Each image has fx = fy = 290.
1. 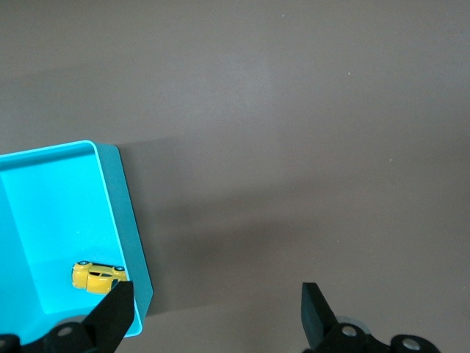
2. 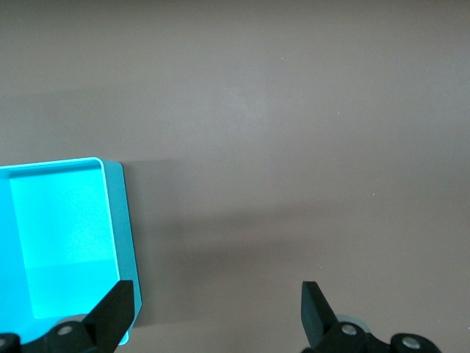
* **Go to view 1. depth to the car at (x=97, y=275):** 515 millimetres
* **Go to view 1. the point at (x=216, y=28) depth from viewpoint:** 480 millimetres
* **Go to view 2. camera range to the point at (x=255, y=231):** 566 millimetres
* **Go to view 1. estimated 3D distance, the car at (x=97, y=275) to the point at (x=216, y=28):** 484 millimetres
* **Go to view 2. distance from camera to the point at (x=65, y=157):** 545 millimetres
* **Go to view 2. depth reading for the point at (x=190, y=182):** 554 millimetres
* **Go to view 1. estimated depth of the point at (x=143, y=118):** 501 millimetres
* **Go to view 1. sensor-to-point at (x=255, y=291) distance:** 558 millimetres
